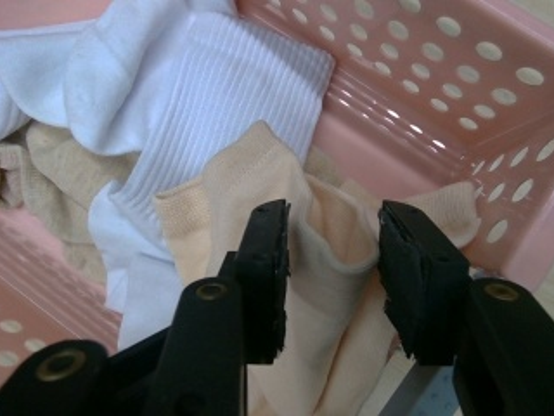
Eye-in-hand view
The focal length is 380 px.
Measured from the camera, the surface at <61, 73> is 169 mm away.
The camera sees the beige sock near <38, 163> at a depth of 180 mm.
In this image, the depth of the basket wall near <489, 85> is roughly 128 mm.
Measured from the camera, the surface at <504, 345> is 54 mm away.
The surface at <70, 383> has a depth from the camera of 53 mm.
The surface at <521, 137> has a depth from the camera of 130 mm.
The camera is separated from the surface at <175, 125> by 172 mm.
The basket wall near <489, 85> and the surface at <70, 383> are 145 mm apart.
